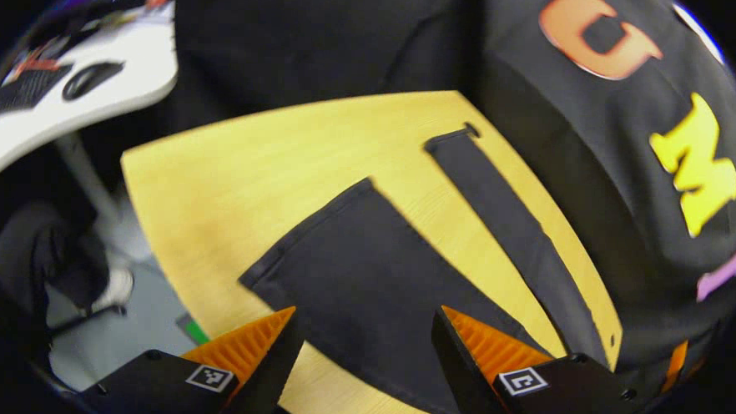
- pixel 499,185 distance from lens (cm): 45.9
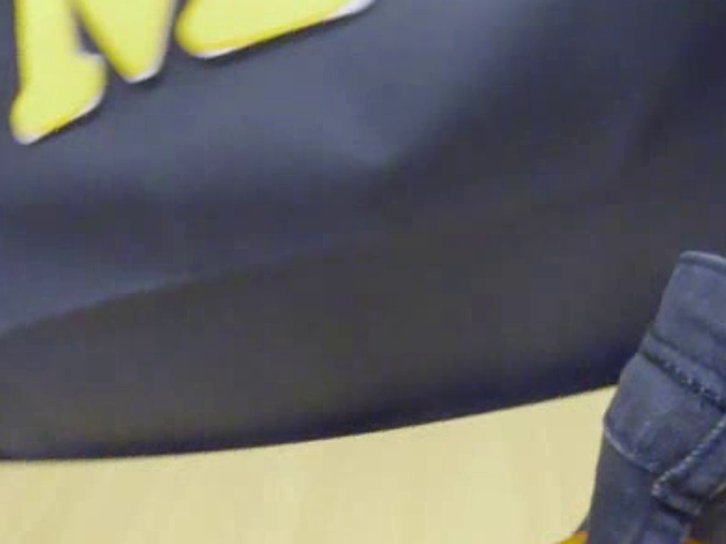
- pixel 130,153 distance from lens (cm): 49.4
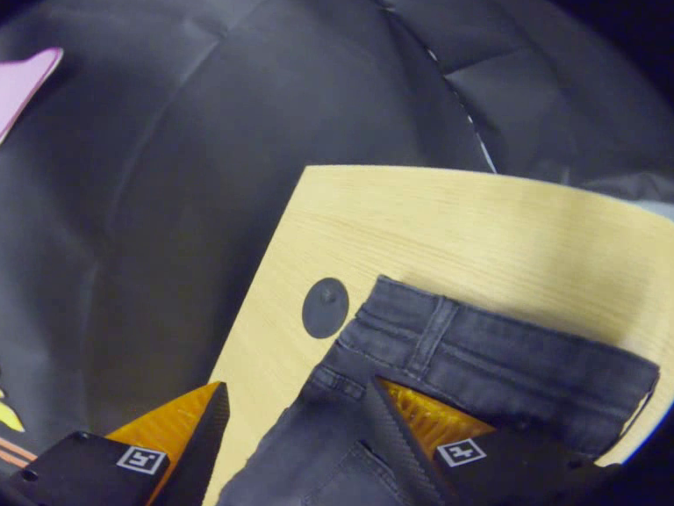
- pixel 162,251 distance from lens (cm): 30.2
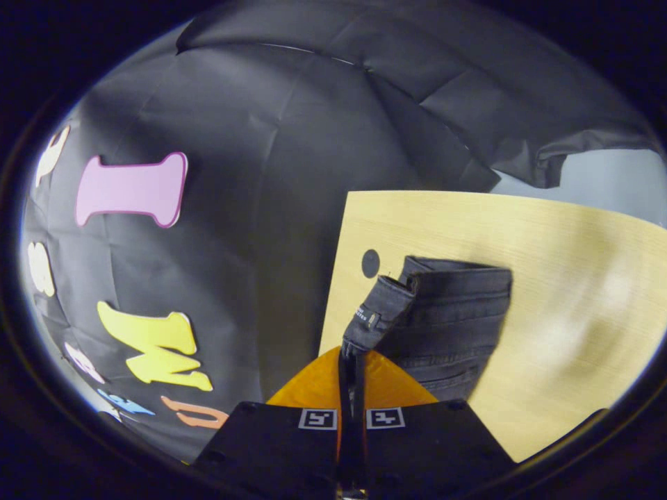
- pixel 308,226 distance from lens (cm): 54.2
